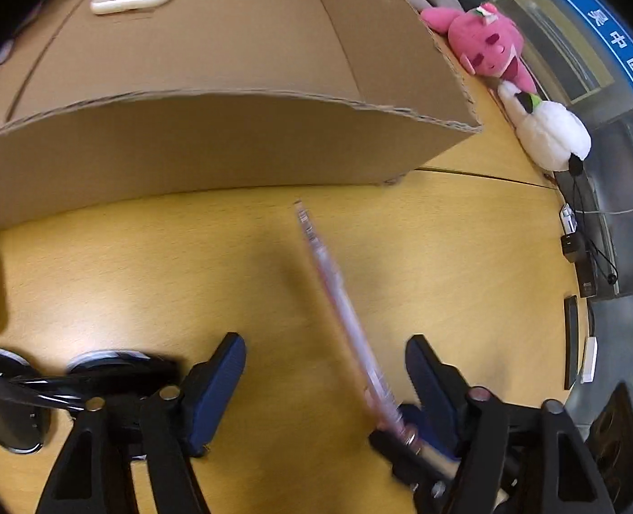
Of point (110, 199) and point (370, 216), the one sitting further away is point (370, 216).
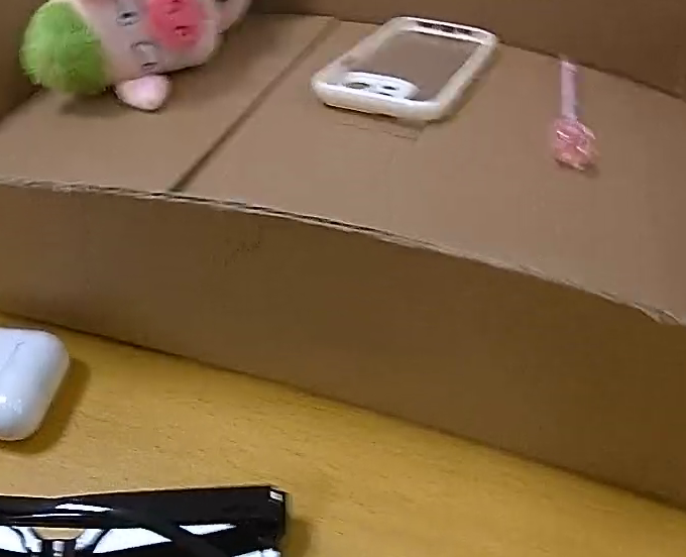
Of point (302, 445) and point (551, 256), the one sitting further away is point (551, 256).
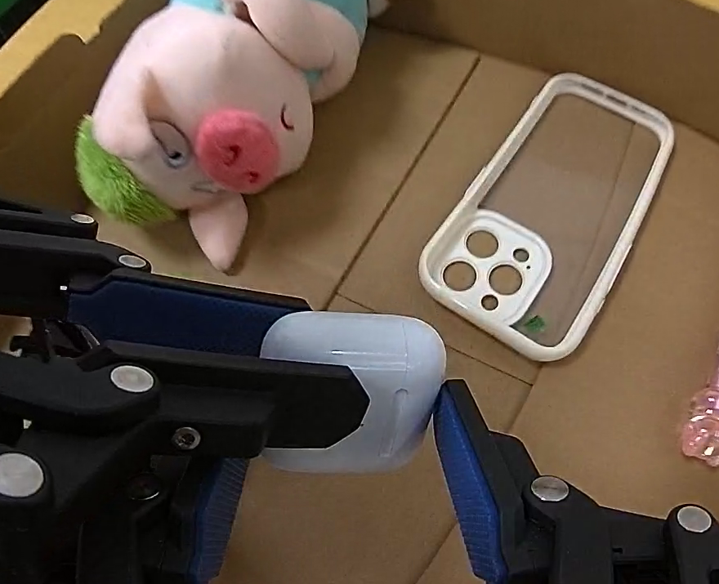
Of point (419, 285) and point (39, 278), the one sitting further away is point (419, 285).
